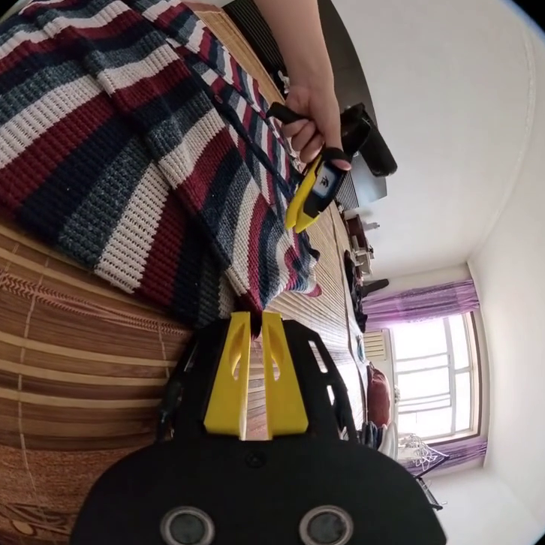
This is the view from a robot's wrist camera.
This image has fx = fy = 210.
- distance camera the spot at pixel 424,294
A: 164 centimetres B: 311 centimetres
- B
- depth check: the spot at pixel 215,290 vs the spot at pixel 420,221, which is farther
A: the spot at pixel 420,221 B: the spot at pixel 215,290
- A
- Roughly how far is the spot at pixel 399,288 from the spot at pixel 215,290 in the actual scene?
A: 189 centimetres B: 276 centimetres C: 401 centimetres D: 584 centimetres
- C
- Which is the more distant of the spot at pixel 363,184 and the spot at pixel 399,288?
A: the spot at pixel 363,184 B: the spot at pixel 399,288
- B
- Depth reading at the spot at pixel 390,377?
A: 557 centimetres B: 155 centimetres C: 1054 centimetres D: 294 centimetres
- D
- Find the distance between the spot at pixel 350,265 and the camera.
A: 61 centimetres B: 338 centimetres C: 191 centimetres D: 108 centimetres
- D
